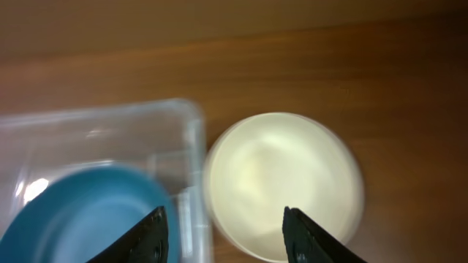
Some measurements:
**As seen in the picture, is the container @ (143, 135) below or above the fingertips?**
above

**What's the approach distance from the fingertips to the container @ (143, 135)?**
234 mm

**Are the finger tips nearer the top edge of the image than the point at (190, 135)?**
no

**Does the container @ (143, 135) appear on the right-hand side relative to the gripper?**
no

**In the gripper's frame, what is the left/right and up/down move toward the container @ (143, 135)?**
left by 128 mm, down by 77 mm

